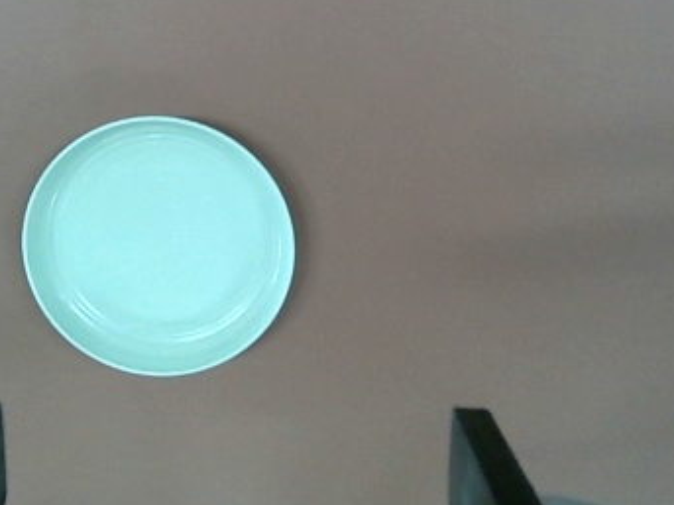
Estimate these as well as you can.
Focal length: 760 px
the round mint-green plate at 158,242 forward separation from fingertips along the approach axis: 40.8 centimetres
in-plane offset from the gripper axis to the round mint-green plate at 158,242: 8.0 centimetres to the left; 5.9 centimetres down
